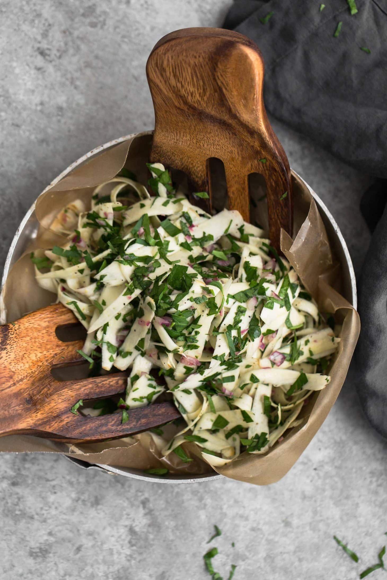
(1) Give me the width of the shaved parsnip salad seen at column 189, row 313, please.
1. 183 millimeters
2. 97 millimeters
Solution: 1.
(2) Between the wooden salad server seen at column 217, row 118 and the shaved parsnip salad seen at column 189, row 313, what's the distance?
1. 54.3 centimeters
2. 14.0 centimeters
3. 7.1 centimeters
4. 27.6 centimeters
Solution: 2.
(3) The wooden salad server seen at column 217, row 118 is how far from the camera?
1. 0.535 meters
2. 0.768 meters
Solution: 1.
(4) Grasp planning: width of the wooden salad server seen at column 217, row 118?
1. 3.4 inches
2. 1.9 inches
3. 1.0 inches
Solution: 1.
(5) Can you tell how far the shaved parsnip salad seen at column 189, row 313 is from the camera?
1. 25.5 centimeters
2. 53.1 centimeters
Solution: 2.
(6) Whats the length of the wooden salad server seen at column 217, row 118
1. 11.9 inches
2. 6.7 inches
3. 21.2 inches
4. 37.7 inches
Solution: 2.
